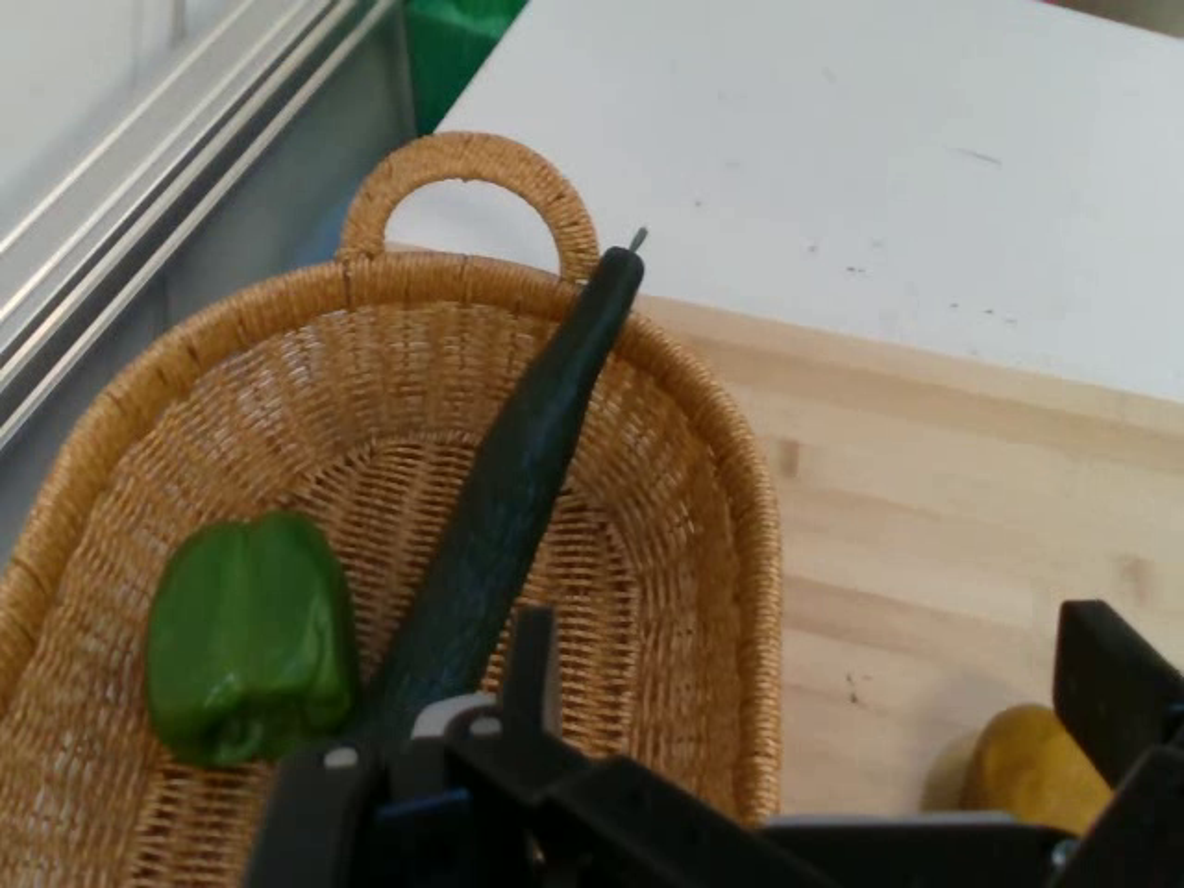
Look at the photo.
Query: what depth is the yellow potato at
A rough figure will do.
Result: approx. 38 centimeters
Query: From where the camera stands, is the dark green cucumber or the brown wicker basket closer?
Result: the dark green cucumber
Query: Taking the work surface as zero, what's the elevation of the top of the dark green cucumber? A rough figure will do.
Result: approx. 11 centimeters
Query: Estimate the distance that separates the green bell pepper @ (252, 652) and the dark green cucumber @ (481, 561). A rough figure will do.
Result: approx. 8 centimeters
